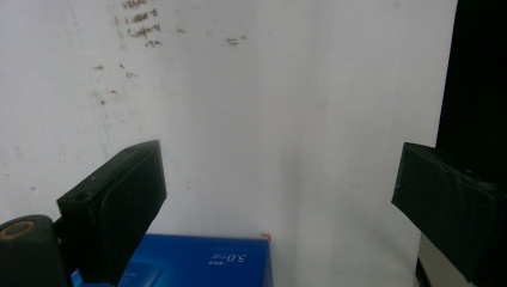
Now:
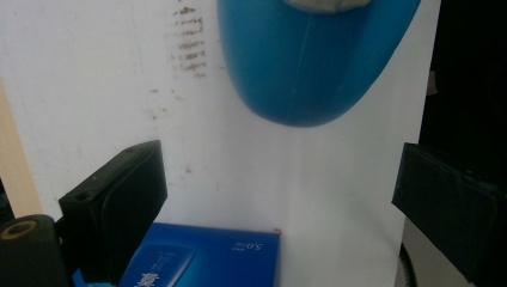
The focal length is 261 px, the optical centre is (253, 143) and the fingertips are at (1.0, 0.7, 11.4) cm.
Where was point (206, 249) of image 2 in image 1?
[175, 264]
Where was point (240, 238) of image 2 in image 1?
[219, 248]
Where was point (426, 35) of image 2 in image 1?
out of view
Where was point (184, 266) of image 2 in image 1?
[147, 286]
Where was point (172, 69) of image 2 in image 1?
[118, 37]
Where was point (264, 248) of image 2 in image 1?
[249, 259]
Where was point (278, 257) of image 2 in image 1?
[266, 268]
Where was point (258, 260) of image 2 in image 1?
[242, 274]
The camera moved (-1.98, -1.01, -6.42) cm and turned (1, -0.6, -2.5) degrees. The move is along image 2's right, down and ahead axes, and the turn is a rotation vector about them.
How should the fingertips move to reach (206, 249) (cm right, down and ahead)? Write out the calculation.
In image 1: (175, 264)
Lens distortion: small
Without the rotation = (175, 264) rotated by (-1, 0.6, 2.5) degrees = (172, 266)
Parallax in x = 172 - 206 = -34 px
Pixels from centre = 172 - 253 = -81 px
Depth = (focal length · move right - pixels from centre · move ahead) / parallax = (261 · (-1.98) - (-81) · (-6.42)) / (-34) = (-516.78 - 520.02) / (-34) = -1036.8 / (-34) = 30.5 cm
Right of the camera = (x - centre x) · depth / focal length = (206 - 253) · 30.5 / 261 = -5.5 cm
Down from the camera = (y - centre y) · depth / focal length = (249 - 143) · 30.5 / 261 = 12.4 cm
Offset = (right, down, depth) - fingertips = (-5.5, 12.4, 30.5) - (1.0, 0.7, 11.4) = (-6.5, 11.7, 19.1) cm
If I closed now, would that point be between the fingertips? no
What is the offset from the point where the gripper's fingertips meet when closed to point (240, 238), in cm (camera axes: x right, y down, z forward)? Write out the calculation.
In image 1: (219, 248)
Lens distortion: small
Without the rotation = (219, 248) rotated by (-1, 0.6, 2.5) degrees = (217, 252)
Parallax in x = 217 - 240 = -23 px
Pixels from centre = 217 - 253 = -36 px
Depth = (focal length · move right - pixels from centre · move ahead) / parallax = (261 · (-1.98) - (-36) · (-6.42)) / (-23) = (-516.78 - 231.12) / (-23) = -747.9 / (-23) = 32.5 cm
Right of the camera = (x - centre x) · depth / focal length = (240 - 253) · 32.5 / 261 = -1.6 cm
Down from the camera = (y - centre y) · depth / focal length = (238 - 143) · 32.5 / 261 = 11.8 cm
Offset = (right, down, depth) - fingertips = (-1.6, 11.8, 32.5) - (1.0, 0.7, 11.4) = (-2.6, 11.1, 21.1) cm
If I closed now, would that point be between the fingertips? no
